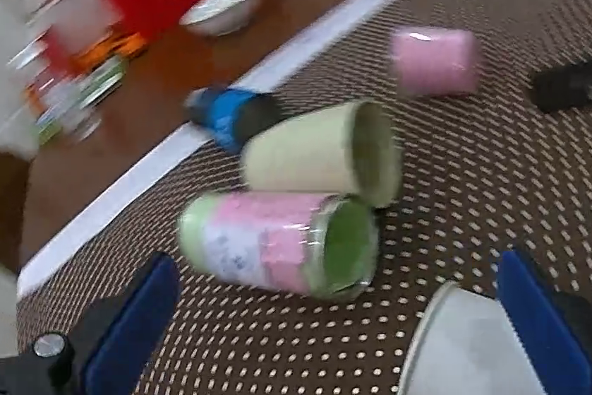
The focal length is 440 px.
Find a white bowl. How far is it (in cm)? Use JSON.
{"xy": [228, 8], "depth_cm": 76.6}
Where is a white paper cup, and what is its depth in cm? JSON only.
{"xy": [467, 375], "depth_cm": 16.1}
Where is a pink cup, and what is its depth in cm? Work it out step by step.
Position in the image: (432, 59)
Edges: (392, 61), (480, 61)
Span in pixels = 480 − 392 = 88 px
True span ≈ 8.1 cm
Distance = focal length × true span ÷ span in pixels = 440 × 8.1 ÷ 88 = 40.5 cm
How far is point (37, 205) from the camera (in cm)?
63.5
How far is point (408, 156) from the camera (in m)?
0.357
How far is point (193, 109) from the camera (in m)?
0.482
